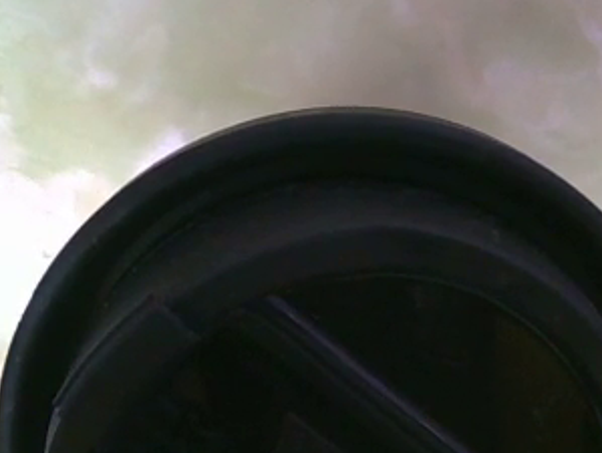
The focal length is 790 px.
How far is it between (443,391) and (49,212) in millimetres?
147

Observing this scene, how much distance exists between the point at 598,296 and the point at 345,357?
33 millimetres

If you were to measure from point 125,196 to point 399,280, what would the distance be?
3.4cm

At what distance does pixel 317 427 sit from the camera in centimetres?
8.4

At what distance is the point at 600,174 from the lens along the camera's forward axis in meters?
0.202

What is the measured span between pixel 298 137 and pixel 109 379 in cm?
3.4

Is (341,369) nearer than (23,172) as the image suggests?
Yes

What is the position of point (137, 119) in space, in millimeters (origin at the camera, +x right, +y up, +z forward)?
(-41, 27, 200)

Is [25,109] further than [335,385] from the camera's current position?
Yes

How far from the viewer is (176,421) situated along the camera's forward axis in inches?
3.28

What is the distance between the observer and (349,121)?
9.1 centimetres

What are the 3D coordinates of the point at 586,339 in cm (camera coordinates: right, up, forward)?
(3.0, -1.2, 8.0)

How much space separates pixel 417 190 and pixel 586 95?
0.420 ft

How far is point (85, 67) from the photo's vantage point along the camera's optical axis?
197 millimetres

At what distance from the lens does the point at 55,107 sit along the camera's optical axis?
199 mm

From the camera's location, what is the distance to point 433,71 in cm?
19.7

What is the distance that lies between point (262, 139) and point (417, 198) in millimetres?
19

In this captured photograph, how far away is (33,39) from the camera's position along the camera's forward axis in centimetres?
19.6

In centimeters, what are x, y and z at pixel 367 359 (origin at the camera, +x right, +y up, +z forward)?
(0.7, -1.4, 8.3)

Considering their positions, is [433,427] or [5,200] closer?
[433,427]

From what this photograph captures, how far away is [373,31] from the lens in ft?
0.639
